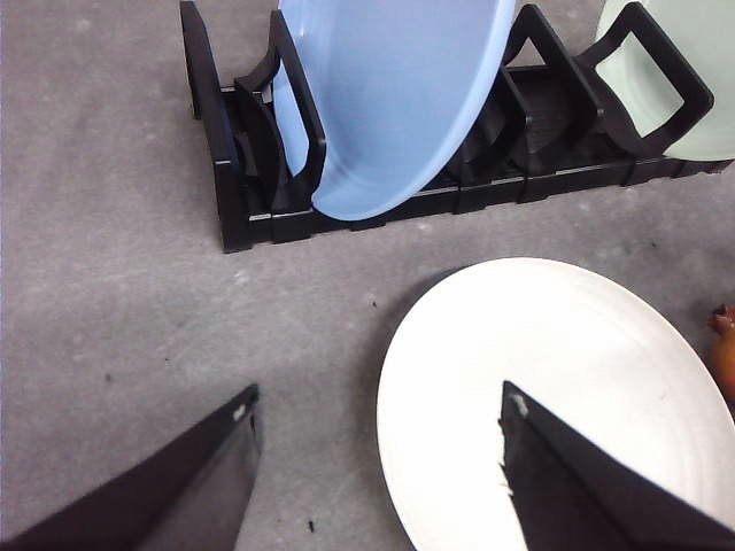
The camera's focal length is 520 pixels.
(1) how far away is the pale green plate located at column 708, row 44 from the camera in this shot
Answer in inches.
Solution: 15.1 in
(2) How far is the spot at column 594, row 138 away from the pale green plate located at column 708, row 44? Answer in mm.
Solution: 100 mm
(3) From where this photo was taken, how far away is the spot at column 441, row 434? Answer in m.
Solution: 0.281 m
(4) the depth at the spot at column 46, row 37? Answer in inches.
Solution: 14.4 in
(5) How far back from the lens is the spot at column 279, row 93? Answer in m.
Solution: 0.343 m
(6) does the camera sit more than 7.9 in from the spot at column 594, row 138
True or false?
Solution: True
